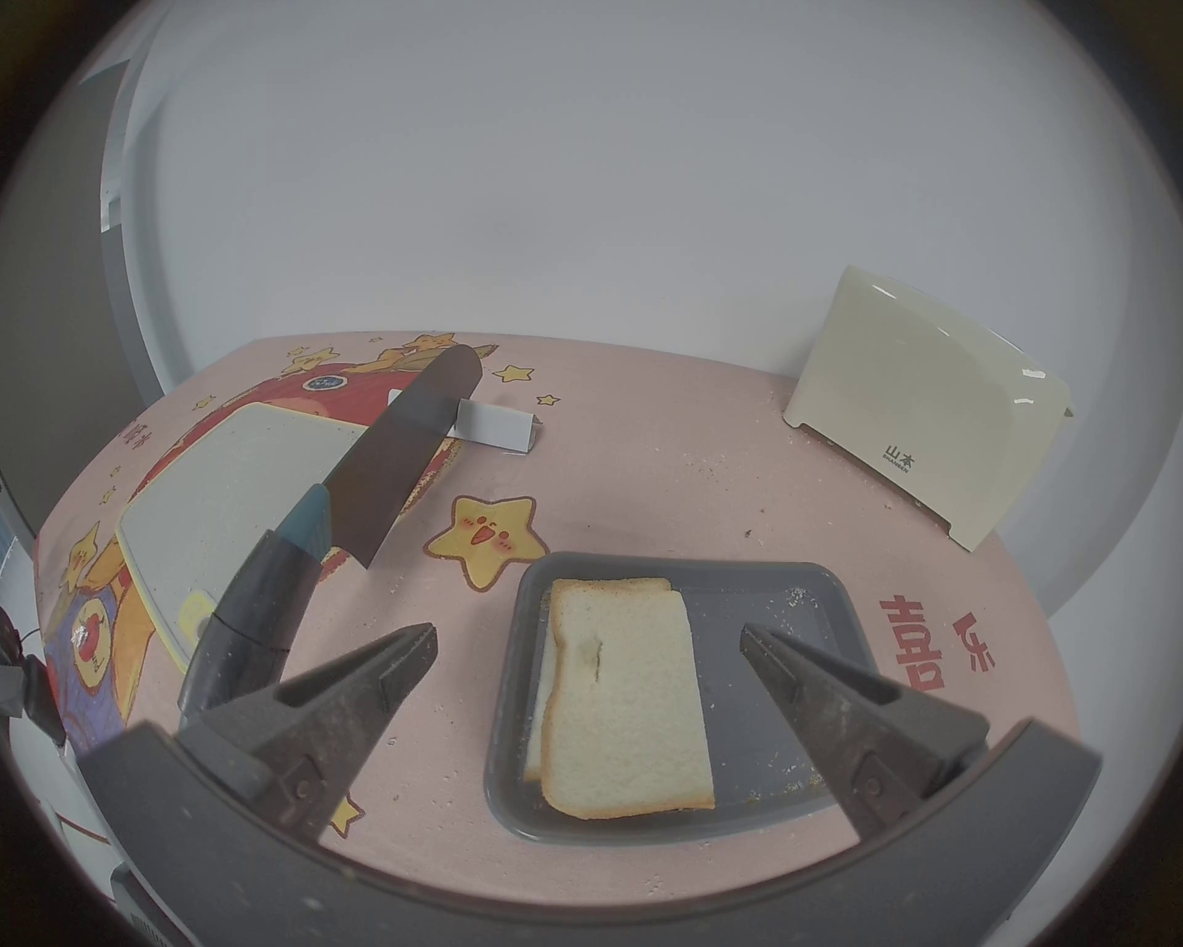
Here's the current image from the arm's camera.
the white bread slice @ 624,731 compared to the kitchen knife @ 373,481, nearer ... the white bread slice
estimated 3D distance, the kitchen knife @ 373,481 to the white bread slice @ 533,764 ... 0.126 meters
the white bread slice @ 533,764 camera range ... 0.079 meters
